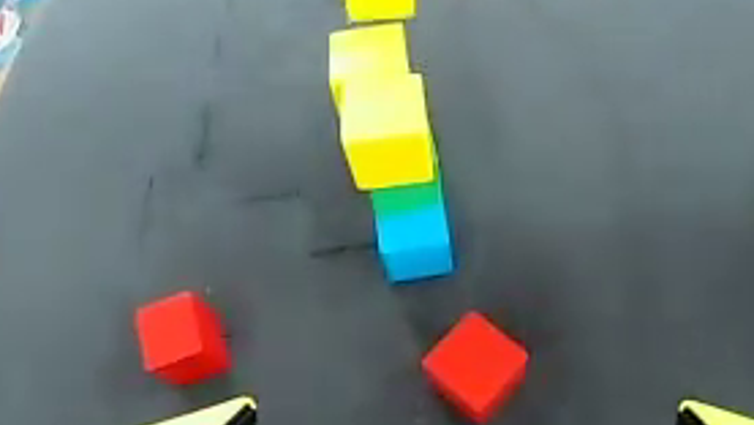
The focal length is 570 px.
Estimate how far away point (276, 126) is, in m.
0.317
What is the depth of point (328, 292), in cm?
26.3
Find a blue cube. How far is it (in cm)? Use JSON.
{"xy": [412, 235], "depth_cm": 24.1}
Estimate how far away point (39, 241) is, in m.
0.280
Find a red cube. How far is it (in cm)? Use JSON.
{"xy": [477, 363], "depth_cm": 21.4}
